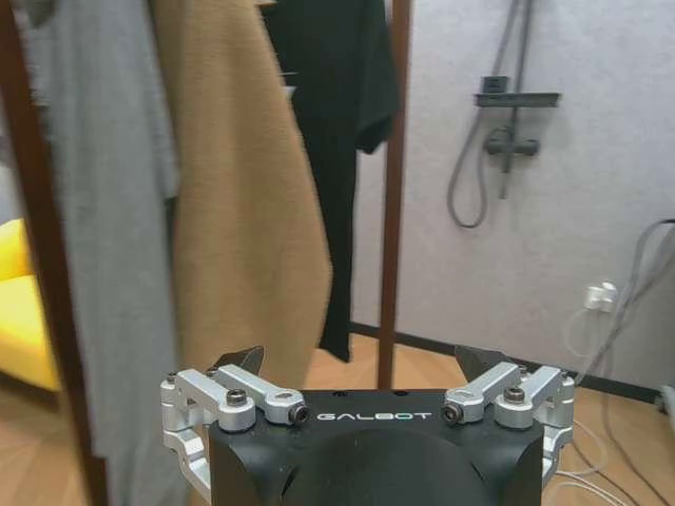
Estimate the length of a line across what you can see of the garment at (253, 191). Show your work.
Physical size ≈ 13.1 cm
Edges: (178, 197), (313, 187)
Size in pixels = √((313 - 178)² + (197 - 187)²) = 135 px
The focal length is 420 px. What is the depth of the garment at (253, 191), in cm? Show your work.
Distance from the camera = focal length × physical size / size in pixels = 420 × 13.1 / 135 = 40.8 cm
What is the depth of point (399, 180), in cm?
98.4
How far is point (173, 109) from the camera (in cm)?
37.2
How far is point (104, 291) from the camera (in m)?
0.342
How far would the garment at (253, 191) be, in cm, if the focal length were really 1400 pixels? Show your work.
Distance from the camera = focal length × physical size / size in pixels = 1400 × 13.1 / 135 = 135.9 cm
